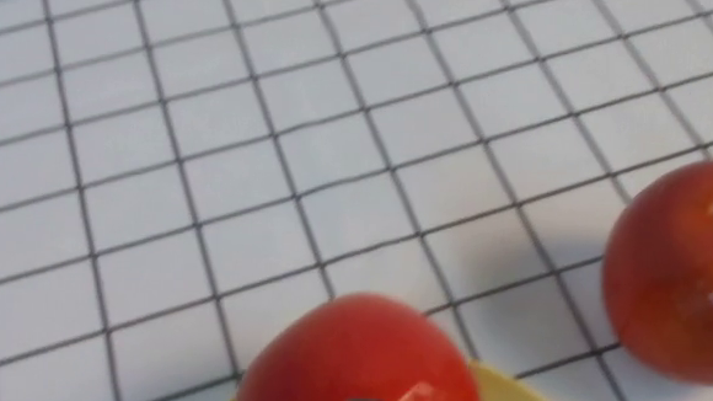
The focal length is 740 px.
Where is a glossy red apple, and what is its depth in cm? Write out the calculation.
Position in the image: (669, 254)
Opposite edges: (668, 175), (668, 374)
Size in pixels = 374 - 175 = 199 px
Physical size ~ 7.3 cm
Distance = focal length * physical size / size in pixels = 740 * 7.3 / 199 = 27.1 cm
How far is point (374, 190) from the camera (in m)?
0.36
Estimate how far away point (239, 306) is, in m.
0.33
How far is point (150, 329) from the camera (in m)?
0.33
